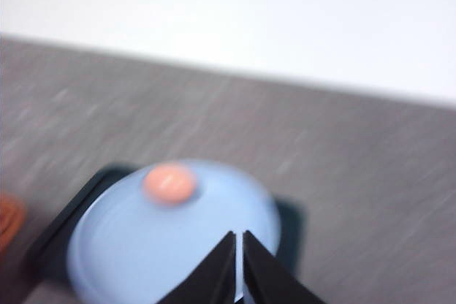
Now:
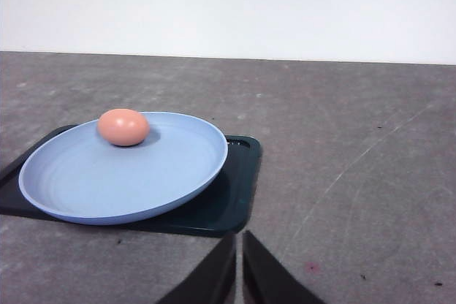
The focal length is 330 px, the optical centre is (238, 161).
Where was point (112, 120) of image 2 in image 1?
[162, 177]
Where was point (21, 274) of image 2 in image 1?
out of view
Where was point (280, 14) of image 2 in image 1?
[329, 40]
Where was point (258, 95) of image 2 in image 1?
[301, 135]
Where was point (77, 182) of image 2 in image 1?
[128, 248]
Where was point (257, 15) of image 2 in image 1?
[304, 38]
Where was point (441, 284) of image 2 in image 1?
out of view
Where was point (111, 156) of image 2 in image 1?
[159, 214]
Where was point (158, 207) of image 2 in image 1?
out of view
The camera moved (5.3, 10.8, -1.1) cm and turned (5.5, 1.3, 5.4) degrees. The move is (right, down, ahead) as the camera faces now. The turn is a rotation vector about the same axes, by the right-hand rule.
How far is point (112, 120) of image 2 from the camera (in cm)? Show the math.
Match in image 1: (162, 177)
Lens distortion: small
Corrected for the turn = (162, 177) rotated by (-5.5, -1.3, -5.4) degrees = (157, 217)
Shift in y = 217 - 120 = 97 px
Pixels from centre = 217 - 161 = 56 px
Depth = (focal length * move down - pixels from centre * move ahead) / shift = (330 * 10.8 - 56 * (-1.1)) / 97 = (3564 - (-61.6)) / 97 = 3625.6 / 97 = 37.4 cm
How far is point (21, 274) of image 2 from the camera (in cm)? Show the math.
Match in image 1: out of view, so can't triangulate
Depth by eye ≈ 25.1 cm
